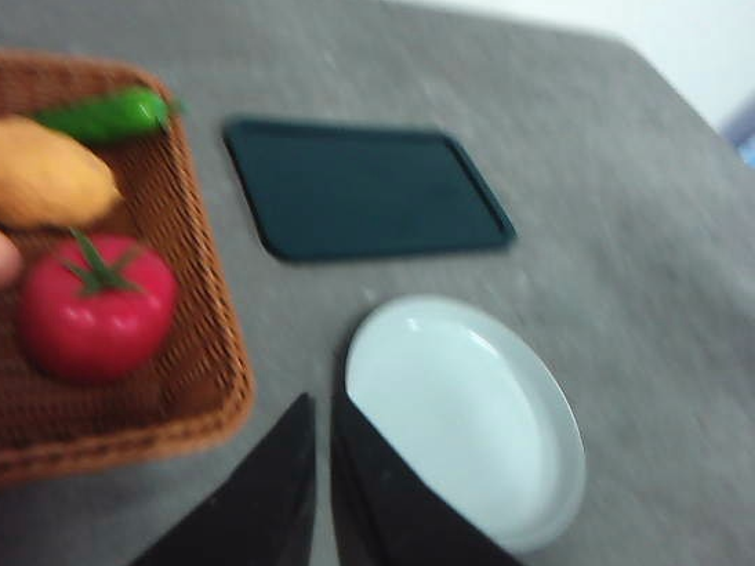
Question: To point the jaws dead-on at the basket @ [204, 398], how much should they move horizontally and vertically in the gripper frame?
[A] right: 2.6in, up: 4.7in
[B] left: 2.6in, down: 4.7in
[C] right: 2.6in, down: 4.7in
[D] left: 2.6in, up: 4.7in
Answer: B

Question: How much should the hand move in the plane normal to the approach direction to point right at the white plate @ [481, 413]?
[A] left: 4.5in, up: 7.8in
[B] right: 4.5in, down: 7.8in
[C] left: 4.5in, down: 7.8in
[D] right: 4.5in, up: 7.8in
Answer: B

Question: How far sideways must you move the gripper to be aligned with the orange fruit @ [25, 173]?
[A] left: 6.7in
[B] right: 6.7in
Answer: A

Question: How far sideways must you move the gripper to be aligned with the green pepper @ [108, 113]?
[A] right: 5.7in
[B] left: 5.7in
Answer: B

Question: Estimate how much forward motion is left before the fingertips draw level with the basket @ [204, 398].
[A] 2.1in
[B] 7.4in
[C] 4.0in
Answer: B

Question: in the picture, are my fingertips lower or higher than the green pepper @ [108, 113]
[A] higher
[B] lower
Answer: B

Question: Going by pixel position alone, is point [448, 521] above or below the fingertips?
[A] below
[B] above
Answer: A

